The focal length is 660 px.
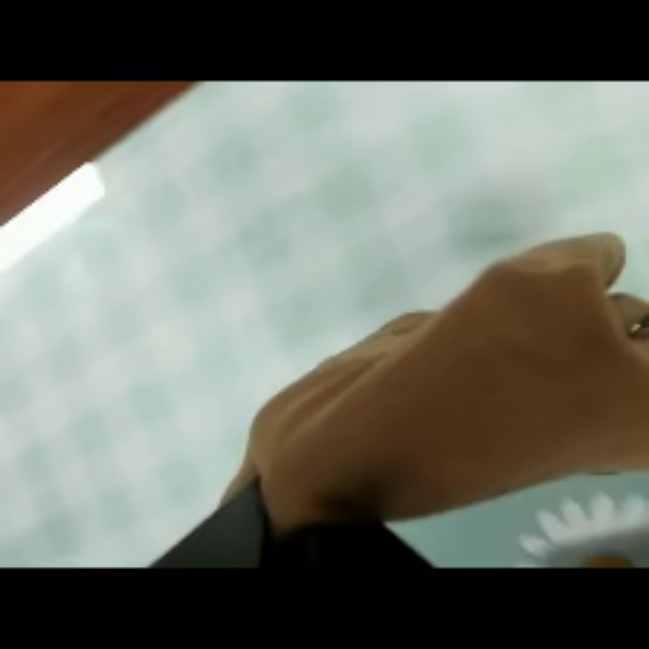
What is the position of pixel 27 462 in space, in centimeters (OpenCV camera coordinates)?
(-26.0, 10.4, 68.0)

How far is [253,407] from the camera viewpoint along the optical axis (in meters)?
0.570

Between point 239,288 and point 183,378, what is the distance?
0.318ft

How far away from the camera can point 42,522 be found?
67.2 centimetres

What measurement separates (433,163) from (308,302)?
0.472 feet

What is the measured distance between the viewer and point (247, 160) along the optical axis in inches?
22.12

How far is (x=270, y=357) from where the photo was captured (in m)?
0.566

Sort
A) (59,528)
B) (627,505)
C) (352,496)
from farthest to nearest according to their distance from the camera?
1. (59,528)
2. (627,505)
3. (352,496)

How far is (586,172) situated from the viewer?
1.506 ft

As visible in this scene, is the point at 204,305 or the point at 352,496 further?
the point at 204,305

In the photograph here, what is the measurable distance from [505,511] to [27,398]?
0.468m

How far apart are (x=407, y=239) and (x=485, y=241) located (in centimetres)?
5.8

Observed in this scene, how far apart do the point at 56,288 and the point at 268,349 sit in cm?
23.5

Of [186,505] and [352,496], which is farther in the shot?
[186,505]

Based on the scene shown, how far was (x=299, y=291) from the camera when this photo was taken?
54.9 cm

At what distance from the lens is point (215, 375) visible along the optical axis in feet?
1.929

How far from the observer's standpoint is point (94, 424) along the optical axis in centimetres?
64.1

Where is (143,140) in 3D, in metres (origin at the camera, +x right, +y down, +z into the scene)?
(-0.125, -0.199, 0.599)

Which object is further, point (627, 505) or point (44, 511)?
point (44, 511)

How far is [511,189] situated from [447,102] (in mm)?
82

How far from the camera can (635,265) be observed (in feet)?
1.470

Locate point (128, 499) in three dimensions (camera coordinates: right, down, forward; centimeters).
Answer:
(-14.4, 13.1, 62.6)

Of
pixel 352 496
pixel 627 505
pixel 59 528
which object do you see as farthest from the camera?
pixel 59 528
